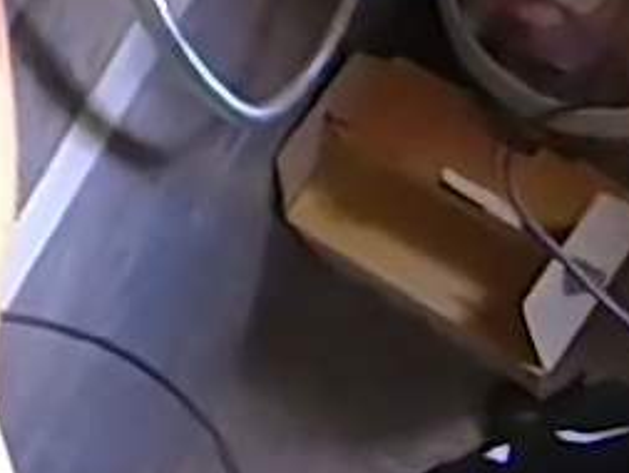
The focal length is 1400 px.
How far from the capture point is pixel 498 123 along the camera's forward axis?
1.335 metres

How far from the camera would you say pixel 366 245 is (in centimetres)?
135.1

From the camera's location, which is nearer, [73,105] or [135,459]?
[73,105]

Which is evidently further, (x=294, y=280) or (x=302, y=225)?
(x=294, y=280)

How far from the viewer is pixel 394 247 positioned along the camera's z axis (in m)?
1.333

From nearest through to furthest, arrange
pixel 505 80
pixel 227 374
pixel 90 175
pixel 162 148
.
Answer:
pixel 90 175 < pixel 162 148 < pixel 505 80 < pixel 227 374

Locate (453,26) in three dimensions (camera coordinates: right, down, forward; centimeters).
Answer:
(13.3, -20.0, 133.0)

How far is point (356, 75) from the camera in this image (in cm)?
137.2

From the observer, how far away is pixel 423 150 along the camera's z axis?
1355mm

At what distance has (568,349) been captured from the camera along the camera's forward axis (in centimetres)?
125.4

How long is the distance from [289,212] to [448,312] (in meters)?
0.187

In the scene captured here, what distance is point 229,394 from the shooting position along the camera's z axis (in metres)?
1.586

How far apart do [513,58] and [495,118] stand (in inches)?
2.38

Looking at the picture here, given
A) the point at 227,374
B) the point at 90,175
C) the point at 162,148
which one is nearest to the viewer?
the point at 90,175

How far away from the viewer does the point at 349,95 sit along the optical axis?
4.527 ft

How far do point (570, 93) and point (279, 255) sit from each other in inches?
15.60

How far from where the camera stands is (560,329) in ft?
4.147

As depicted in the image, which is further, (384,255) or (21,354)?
(384,255)

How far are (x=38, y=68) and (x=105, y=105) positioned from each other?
10.7cm

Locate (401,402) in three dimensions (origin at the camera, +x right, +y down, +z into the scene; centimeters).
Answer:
(10.2, 19.3, 162.7)

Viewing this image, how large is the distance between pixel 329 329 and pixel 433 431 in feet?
0.577

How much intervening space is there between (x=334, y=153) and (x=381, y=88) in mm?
79

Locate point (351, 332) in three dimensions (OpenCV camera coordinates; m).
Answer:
(0.043, 0.109, 1.596)
